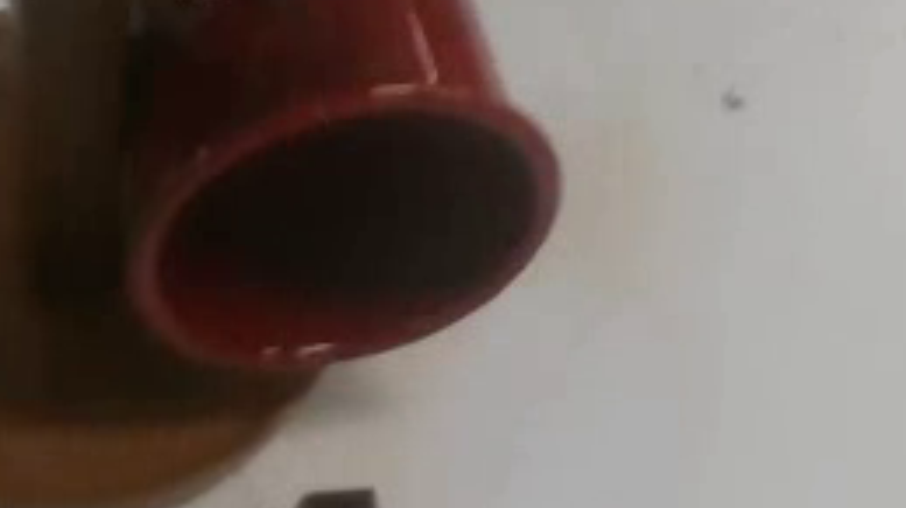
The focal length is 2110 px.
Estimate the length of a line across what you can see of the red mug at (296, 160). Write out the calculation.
True size ≈ 9.3 cm
Edges: (130, 156), (557, 168)
Size in the image = sqrt((557 - 130)^2 + (168 - 156)^2) = 427 px
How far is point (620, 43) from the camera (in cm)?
61.0
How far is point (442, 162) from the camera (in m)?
0.498
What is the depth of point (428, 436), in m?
0.532
